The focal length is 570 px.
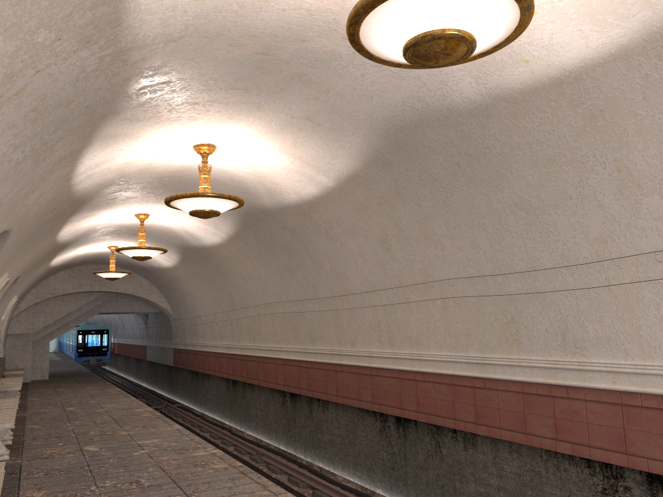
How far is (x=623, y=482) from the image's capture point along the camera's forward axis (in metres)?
5.31

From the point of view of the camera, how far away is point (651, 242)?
482cm

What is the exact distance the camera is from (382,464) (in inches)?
350

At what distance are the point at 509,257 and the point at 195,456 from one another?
4.73m

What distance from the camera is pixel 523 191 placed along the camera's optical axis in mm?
5629

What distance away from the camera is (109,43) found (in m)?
3.70

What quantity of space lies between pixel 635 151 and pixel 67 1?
4107 mm

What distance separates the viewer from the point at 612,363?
5296 mm

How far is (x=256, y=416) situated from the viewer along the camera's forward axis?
1393cm

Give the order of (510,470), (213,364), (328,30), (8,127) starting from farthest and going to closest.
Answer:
1. (213,364)
2. (510,470)
3. (328,30)
4. (8,127)

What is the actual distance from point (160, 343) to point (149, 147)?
718 inches

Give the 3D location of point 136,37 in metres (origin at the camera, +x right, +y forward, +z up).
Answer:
(-1.31, 3.86, 1.42)

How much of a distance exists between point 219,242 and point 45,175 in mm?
6780

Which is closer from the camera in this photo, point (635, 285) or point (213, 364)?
point (635, 285)

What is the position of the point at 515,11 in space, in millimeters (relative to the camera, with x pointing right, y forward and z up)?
(957, 2984, 1230)

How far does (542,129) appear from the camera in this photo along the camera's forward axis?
16.4ft

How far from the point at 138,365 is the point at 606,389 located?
89.6 feet

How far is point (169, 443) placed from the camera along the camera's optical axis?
332 inches

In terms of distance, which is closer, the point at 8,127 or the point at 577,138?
the point at 8,127

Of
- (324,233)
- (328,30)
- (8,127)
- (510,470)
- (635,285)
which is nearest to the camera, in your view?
(8,127)

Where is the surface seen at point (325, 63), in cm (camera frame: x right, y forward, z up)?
(-6, 519, 168)

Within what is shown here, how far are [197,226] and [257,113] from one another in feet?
20.5
